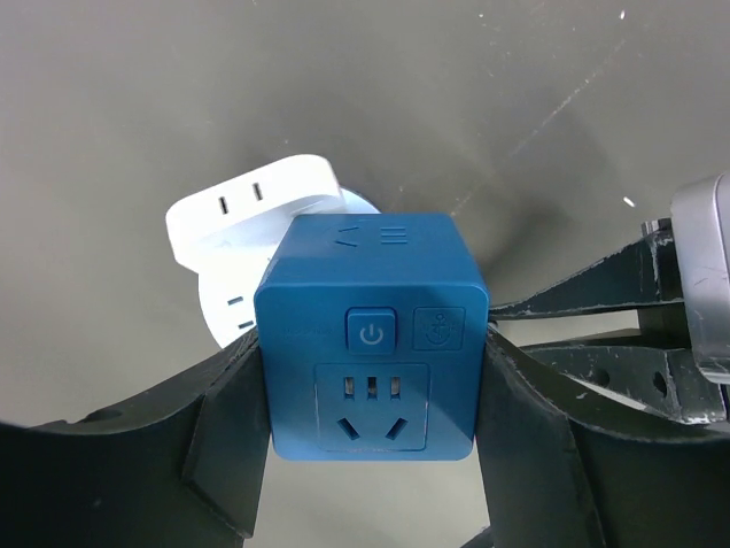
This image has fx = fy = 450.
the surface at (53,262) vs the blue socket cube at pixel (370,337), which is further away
It would be the surface at (53,262).
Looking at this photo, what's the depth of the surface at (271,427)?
13.2 cm from the camera.
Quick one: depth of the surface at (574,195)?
The camera is 23.5 cm from the surface at (574,195).
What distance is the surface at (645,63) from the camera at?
Maybe 21.4 cm.
